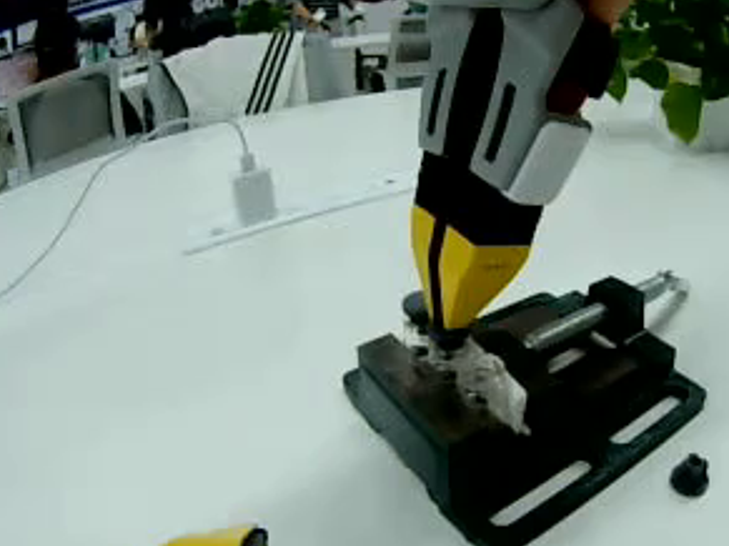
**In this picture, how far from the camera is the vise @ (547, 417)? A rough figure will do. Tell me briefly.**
The z-distance from the camera to the vise @ (547, 417) is 21 cm.

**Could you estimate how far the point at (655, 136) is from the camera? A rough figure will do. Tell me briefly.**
The point at (655, 136) is at a depth of 74 cm.

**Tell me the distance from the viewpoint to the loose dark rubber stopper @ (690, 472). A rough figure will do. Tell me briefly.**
The camera sees the loose dark rubber stopper @ (690, 472) at a depth of 19 cm.

